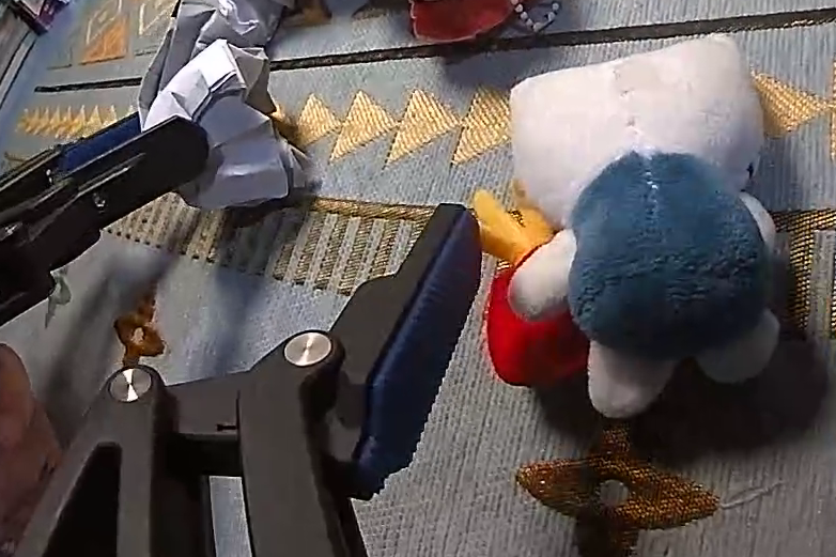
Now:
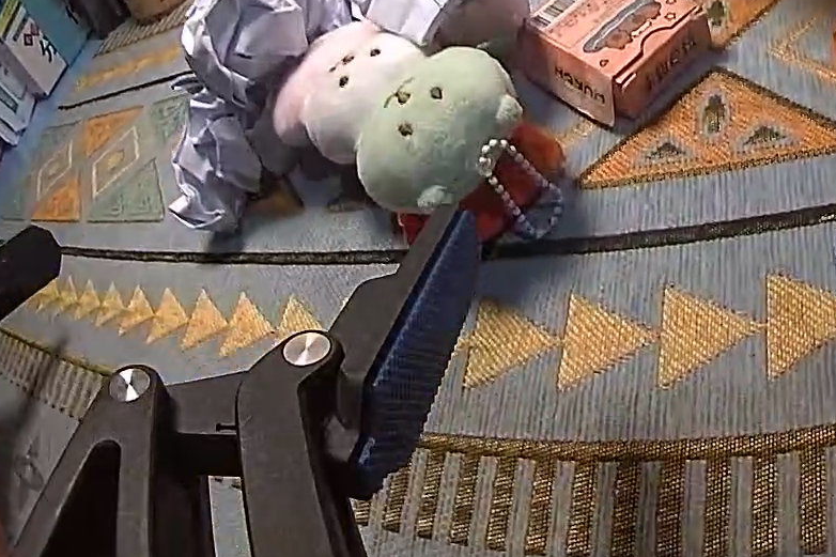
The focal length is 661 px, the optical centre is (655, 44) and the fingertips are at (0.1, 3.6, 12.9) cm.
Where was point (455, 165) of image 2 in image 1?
out of view
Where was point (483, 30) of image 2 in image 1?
out of view
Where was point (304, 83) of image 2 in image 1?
out of view
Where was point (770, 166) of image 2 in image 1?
out of view
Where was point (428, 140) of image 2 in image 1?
out of view
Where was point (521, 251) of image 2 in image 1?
[518, 44]
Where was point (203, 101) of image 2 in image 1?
out of view
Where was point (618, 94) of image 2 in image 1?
out of view
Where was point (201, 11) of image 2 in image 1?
out of view
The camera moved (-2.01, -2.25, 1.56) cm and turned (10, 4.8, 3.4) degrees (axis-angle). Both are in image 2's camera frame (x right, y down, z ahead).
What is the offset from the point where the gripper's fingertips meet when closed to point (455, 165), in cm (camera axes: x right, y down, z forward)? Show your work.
Same point in image 1: out of view, so can't triangulate
Depth ≈ 16.0 cm
Right of the camera ≈ -5.0 cm
Down from the camera ≈ 3.0 cm
From the fingertips = (right, down, depth) - fingertips = (-5.0, 3.0, 16.0) - (0.1, 3.6, 12.9) = (-5.1, -0.6, 3.1) cm
Between the fingers? no
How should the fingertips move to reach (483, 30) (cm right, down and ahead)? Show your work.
Same point in image 1: out of view, so can't triangulate
Depth ≈ 20.6 cm
Right of the camera ≈ -5.5 cm
Down from the camera ≈ -0.5 cm
From the fingertips = (right, down, depth) - fingertips = (-5.5, -0.5, 20.6) - (0.1, 3.6, 12.9) = (-5.6, -4.1, 7.7) cm
Between the fingers? no
